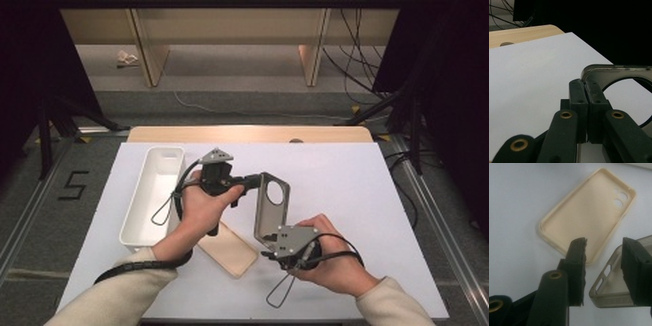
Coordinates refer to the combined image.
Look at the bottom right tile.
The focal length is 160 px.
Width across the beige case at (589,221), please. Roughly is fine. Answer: 0.08 metres or so.
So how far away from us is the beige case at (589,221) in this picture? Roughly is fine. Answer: 0.22 metres from the camera.
